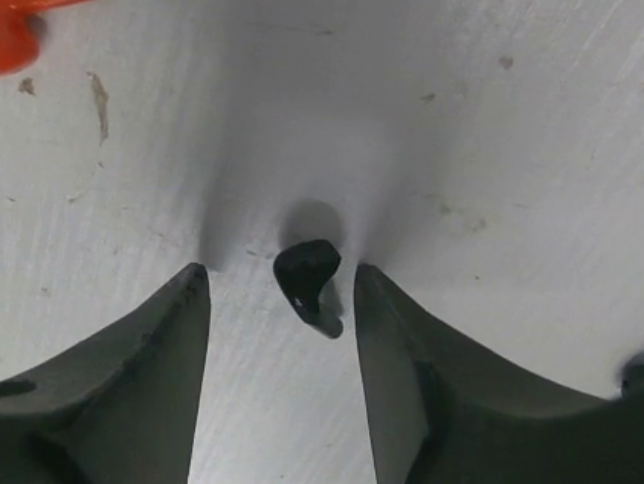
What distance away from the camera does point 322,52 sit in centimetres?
11.9

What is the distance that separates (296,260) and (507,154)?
55 mm

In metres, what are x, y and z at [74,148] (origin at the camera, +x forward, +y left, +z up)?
(0.133, 0.057, 0.022)

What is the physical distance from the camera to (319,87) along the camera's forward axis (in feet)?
0.404

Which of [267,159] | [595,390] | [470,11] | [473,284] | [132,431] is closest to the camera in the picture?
[132,431]

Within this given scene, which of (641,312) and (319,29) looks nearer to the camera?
(319,29)

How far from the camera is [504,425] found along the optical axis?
52mm

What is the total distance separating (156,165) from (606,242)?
108 mm

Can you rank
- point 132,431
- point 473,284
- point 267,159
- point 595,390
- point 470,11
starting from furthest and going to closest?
point 595,390 → point 473,284 → point 267,159 → point 470,11 → point 132,431

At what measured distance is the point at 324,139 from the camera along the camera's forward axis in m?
0.130

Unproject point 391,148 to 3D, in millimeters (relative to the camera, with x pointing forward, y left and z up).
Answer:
(131, -15, 21)

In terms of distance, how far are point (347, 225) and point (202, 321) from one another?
4.1 centimetres

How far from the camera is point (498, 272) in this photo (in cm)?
15.1

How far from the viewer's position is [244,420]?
0.190 m

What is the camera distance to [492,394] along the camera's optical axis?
72 millimetres

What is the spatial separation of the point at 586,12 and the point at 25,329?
0.163 metres

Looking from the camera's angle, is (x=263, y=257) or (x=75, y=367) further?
(x=263, y=257)

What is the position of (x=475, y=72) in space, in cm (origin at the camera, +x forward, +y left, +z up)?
(12.1, -3.1, 3.5)

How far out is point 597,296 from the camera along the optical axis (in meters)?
0.155

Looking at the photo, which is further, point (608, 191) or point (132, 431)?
point (608, 191)

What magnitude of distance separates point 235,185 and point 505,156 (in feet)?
0.200

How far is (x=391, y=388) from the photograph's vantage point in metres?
0.101

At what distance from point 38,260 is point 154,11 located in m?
0.076
